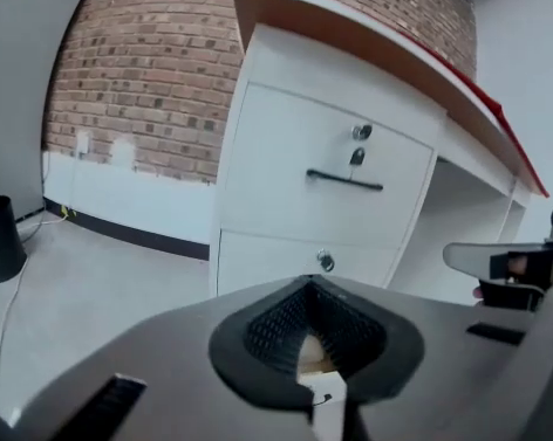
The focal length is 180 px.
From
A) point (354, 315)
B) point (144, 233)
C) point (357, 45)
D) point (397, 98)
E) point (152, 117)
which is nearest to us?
point (354, 315)

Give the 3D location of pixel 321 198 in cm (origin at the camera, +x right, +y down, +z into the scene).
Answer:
(5.9, -2.9, 22.5)

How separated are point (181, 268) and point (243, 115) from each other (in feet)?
2.560

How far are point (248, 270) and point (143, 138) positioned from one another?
808mm

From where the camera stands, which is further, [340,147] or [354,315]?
[340,147]

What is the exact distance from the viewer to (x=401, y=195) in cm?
23.4

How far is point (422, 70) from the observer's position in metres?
0.124

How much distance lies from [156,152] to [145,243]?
0.433m

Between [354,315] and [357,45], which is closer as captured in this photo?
[354,315]

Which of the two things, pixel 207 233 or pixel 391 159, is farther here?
pixel 207 233

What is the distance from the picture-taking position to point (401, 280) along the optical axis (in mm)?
763

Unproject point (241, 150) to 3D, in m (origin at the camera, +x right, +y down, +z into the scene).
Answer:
(-0.042, -0.080, 0.194)

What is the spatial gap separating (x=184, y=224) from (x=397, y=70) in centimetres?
89.0

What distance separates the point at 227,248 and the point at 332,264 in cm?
14.4

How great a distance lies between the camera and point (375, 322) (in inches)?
2.38

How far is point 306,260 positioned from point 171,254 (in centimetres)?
78.8

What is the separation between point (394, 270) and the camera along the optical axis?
0.975 ft

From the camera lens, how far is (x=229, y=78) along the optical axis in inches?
23.21

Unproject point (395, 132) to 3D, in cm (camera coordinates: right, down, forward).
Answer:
(16.5, -12.0, 19.3)

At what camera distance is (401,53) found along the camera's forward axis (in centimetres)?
11.3

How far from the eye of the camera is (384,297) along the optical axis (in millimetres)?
77

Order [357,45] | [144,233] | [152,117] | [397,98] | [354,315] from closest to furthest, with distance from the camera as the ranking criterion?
[354,315] → [357,45] → [397,98] → [152,117] → [144,233]

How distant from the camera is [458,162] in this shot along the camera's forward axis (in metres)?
0.229
